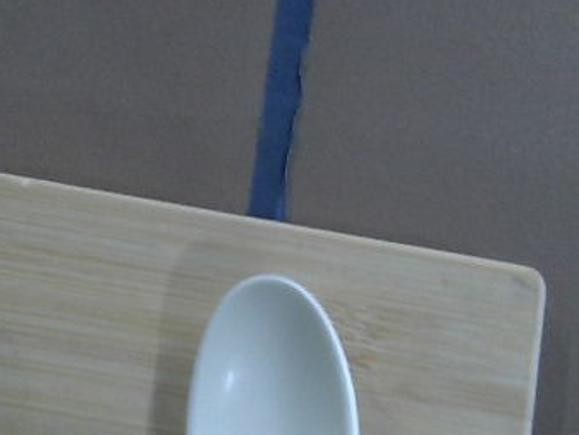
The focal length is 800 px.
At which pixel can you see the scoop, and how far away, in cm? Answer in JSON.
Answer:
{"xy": [272, 434], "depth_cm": 16.0}

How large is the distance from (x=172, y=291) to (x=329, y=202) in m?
0.05

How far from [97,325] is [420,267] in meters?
0.07

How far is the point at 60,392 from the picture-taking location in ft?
0.55

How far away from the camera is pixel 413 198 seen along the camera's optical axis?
20.4 centimetres

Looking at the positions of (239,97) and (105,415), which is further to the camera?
(239,97)

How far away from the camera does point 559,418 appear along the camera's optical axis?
19.4 cm

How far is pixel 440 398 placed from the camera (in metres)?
0.18

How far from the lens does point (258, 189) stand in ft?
0.65

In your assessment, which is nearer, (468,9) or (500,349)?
(500,349)

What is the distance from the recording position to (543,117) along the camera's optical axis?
214 millimetres

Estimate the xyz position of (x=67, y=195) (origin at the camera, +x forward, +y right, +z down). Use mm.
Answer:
(179, -50, -5)

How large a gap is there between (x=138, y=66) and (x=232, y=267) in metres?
0.06

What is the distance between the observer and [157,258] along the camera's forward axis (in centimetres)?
17.8

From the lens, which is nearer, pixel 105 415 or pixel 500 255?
pixel 105 415

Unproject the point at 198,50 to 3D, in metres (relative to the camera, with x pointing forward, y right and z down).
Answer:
(0.207, -0.023, -0.043)

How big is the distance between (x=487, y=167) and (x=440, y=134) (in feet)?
0.05

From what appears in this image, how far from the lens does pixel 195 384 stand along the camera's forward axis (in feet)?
0.54
